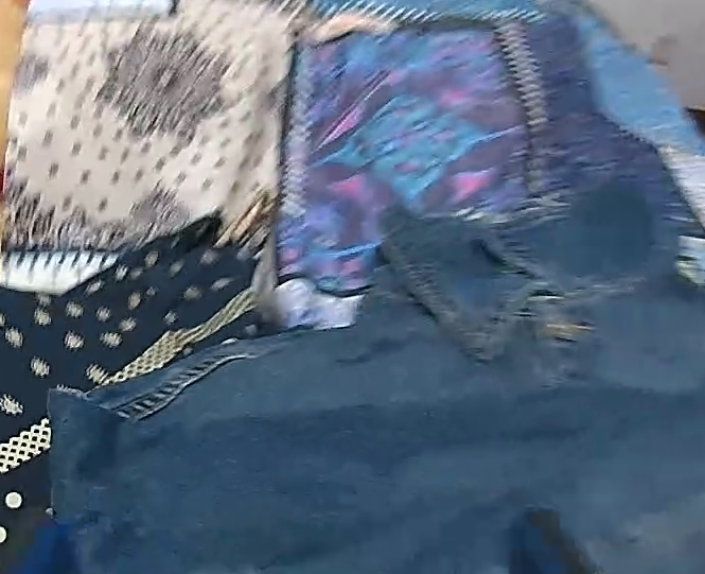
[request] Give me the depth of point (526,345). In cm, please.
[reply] 31.3 cm
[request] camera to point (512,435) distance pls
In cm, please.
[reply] 29.6 cm
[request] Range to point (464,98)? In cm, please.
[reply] 51.4 cm
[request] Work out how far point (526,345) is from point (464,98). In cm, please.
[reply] 27.1 cm
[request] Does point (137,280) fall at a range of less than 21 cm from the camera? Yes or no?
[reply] No
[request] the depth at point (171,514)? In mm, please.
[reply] 254 mm
